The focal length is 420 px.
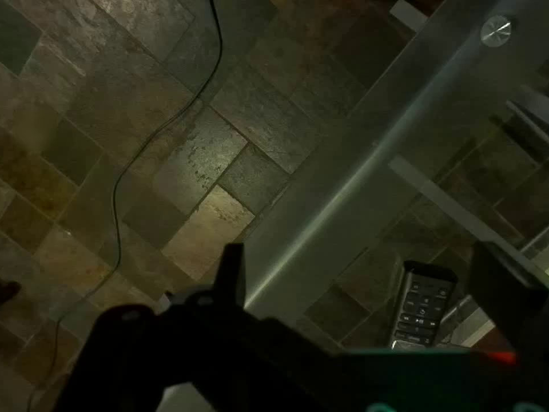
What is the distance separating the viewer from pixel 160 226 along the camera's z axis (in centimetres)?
134.7

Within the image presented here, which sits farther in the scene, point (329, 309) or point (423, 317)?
point (329, 309)

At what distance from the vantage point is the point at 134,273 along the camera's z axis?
4.632 ft

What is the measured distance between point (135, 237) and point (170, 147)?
0.326m

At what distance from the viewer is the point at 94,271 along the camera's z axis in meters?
1.430

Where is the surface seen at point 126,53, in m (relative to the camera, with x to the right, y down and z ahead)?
(-0.418, -0.432, 1.200)

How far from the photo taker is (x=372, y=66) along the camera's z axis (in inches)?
43.21

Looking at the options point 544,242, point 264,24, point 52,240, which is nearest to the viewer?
point 544,242

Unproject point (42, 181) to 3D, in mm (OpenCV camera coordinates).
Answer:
(-743, -79, 1356)

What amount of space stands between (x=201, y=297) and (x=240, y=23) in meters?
1.134

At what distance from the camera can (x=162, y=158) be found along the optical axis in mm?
1279

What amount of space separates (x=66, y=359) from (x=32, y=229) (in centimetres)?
51.3

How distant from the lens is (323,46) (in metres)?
1.105

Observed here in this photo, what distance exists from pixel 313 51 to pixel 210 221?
58.8cm

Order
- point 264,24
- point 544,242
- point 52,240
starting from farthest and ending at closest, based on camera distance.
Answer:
point 52,240 > point 264,24 > point 544,242

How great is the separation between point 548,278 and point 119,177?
119.3 cm

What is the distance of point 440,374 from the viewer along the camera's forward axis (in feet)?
0.291

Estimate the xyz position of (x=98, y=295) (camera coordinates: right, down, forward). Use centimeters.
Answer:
(-60.9, 31.0, 145.7)

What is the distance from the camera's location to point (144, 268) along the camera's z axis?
4.594ft

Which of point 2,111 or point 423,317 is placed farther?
point 2,111

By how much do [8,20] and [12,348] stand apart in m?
1.147

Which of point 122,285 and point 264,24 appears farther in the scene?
point 122,285

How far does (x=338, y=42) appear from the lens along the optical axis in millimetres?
1094
